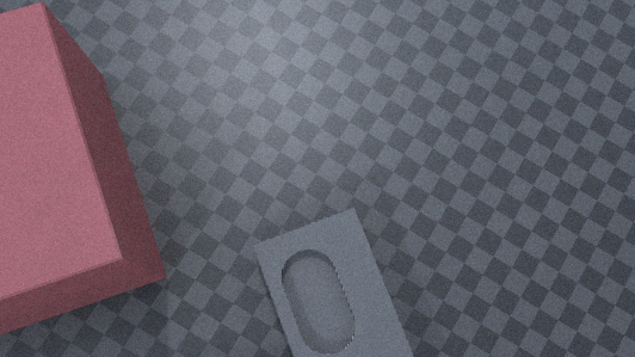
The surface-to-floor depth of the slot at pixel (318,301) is 5mm.
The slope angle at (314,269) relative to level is 0°.
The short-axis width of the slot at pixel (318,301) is 24mm.
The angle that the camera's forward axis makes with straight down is 15°.
